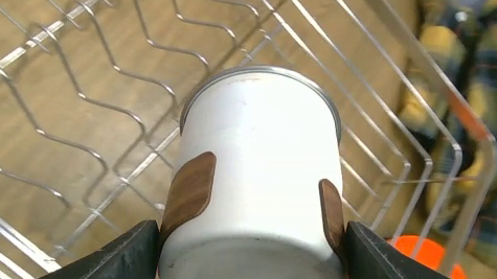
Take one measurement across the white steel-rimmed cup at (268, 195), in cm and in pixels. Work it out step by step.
True size: about 5.8 cm
Edge pixels: (169, 194), (339, 197)
Size in the image = sqrt((339 - 169)^2 + (197 - 194)^2) = 170 px
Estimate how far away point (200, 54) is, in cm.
36.1
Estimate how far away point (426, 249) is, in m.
0.40
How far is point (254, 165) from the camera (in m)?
0.13
